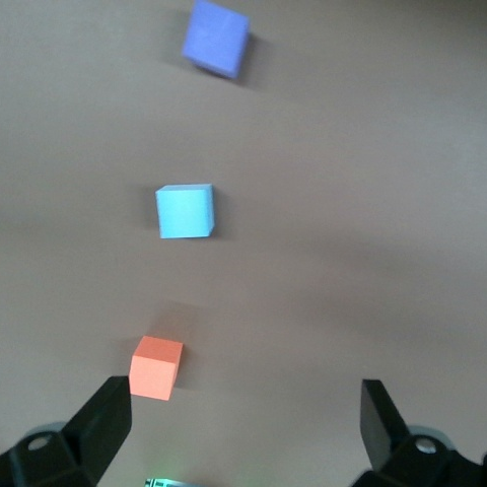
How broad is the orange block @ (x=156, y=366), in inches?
around 2.6 in
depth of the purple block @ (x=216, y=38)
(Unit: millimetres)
around 438 mm
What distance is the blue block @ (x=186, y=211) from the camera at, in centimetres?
around 48.9 cm
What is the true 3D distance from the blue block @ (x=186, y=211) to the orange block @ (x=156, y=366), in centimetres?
around 22.9 cm
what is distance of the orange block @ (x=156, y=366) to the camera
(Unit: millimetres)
around 552 mm
